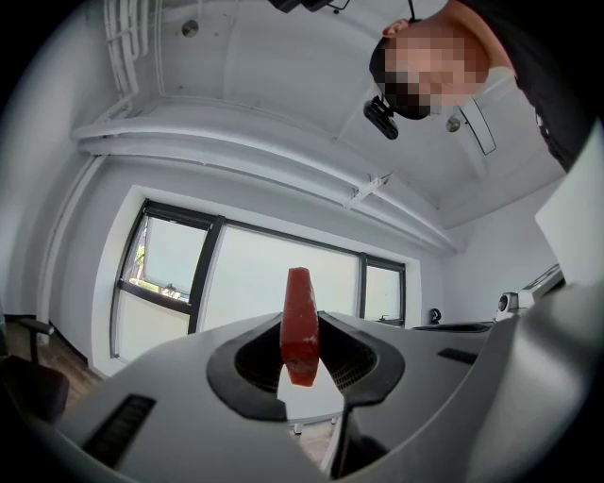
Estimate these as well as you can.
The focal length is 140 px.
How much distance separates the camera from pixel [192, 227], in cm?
Close to 113.5 centimeters.

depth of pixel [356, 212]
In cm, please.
129.7 centimeters.

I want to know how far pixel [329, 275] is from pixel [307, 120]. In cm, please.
roughly 179.8 centimeters

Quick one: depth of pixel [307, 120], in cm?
Roughly 133.9 centimeters from the viewpoint.

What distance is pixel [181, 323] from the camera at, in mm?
It's about 929 millimeters away.

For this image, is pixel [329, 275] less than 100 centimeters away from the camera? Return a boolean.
False

